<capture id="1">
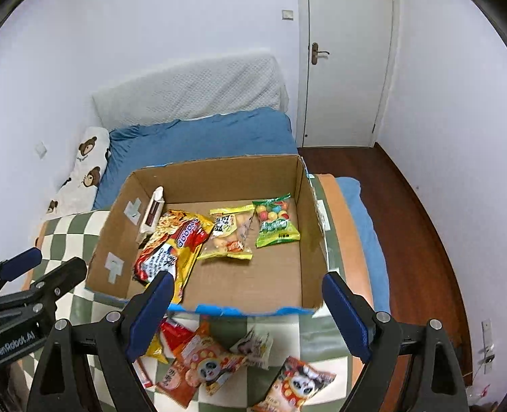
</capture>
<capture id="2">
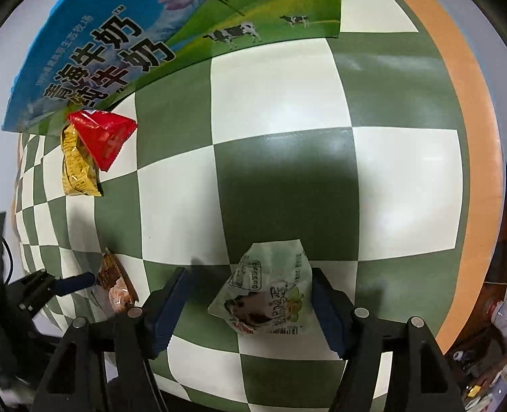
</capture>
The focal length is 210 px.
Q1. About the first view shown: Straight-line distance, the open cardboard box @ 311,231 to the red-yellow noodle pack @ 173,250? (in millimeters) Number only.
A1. 207

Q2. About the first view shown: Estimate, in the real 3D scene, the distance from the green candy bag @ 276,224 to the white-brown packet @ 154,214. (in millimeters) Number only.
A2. 213

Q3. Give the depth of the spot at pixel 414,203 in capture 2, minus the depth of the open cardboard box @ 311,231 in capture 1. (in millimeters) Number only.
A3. -191

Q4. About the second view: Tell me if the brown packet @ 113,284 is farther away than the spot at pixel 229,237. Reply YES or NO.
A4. YES

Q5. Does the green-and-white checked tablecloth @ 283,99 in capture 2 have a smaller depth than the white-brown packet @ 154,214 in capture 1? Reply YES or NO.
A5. YES

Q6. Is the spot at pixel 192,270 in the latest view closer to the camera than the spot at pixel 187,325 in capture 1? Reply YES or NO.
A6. YES

